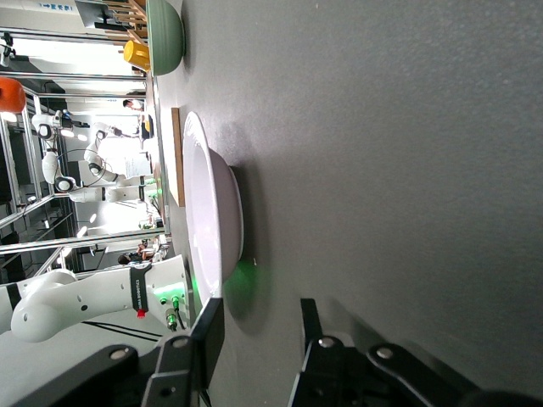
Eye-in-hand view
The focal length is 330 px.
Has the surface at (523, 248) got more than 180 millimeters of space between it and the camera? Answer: No.
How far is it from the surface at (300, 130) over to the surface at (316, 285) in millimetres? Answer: 87
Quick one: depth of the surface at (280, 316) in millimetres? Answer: 238
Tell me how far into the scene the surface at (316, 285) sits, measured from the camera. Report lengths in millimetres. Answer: 181
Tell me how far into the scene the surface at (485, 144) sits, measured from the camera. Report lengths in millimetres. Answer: 86
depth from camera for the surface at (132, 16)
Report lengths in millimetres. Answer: 1060
